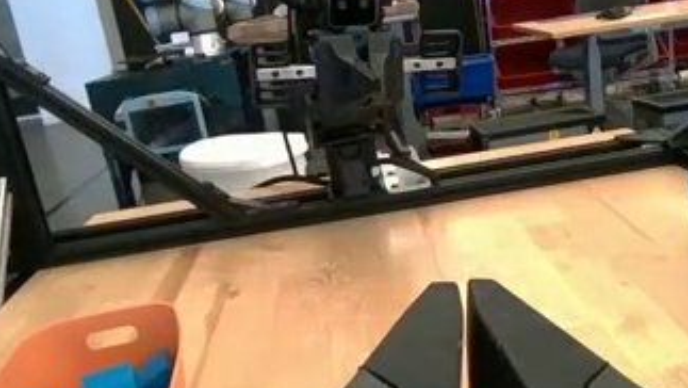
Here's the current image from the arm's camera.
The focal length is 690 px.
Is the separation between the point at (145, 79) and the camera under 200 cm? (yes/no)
No
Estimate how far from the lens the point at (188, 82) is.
~263.0 cm
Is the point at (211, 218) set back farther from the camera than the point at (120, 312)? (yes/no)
Yes
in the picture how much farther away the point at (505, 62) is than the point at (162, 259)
~313.7 cm
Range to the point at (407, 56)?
~61.1 cm
